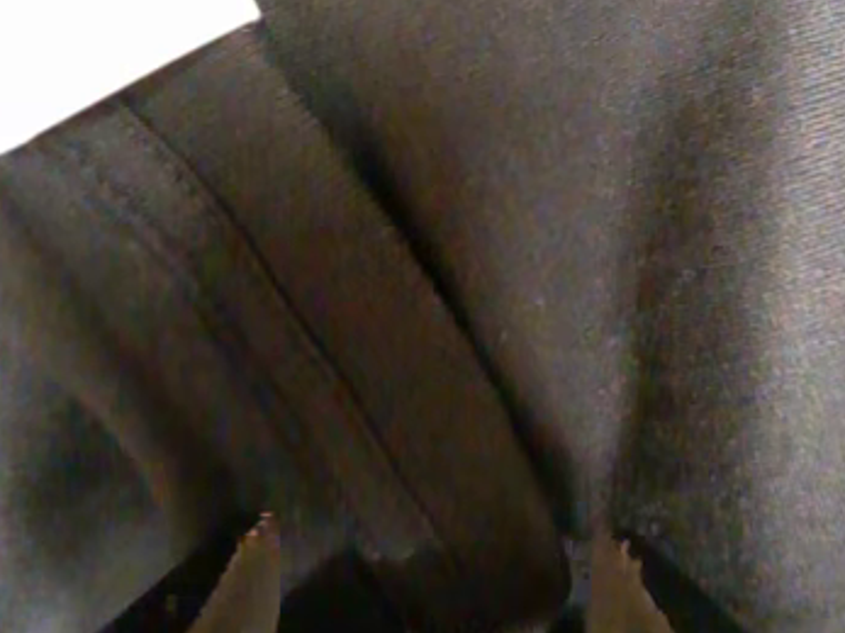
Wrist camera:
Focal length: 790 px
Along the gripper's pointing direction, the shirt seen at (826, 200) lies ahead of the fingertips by 0.018 m.
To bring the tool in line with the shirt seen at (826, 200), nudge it right.
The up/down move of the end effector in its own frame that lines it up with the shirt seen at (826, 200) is 0.039 m up.
